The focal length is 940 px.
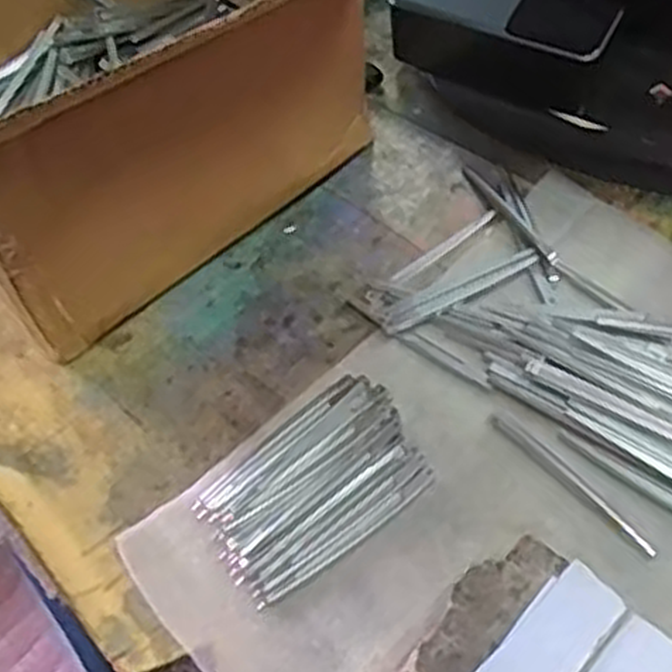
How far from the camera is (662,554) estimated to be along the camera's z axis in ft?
1.318

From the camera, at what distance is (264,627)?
40.2 cm

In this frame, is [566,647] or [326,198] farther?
[326,198]

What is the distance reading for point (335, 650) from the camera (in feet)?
1.303

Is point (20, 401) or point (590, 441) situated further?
point (20, 401)

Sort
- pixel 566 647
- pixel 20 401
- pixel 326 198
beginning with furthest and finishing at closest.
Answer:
pixel 326 198
pixel 20 401
pixel 566 647

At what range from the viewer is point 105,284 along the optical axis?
45.3 centimetres

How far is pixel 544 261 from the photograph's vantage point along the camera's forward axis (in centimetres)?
47.6

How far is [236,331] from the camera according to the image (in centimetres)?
48.7

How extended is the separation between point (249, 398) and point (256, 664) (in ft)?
0.405

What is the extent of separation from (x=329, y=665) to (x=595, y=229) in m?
0.252

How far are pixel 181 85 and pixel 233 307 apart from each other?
144mm

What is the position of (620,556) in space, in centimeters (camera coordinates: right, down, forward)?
(11.7, 9.0, 40.4)

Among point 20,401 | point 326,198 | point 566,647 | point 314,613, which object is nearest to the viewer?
point 566,647

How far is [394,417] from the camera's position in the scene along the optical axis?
0.439 meters

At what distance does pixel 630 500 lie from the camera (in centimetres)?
41.5

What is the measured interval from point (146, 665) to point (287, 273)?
0.204m

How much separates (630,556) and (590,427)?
57 millimetres

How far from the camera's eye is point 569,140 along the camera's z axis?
525mm

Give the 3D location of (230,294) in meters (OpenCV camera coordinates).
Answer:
(-0.056, -0.023, 0.500)

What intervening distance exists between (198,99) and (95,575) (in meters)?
0.209

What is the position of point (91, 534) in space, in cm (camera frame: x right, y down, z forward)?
(-10.8, 8.6, 43.1)
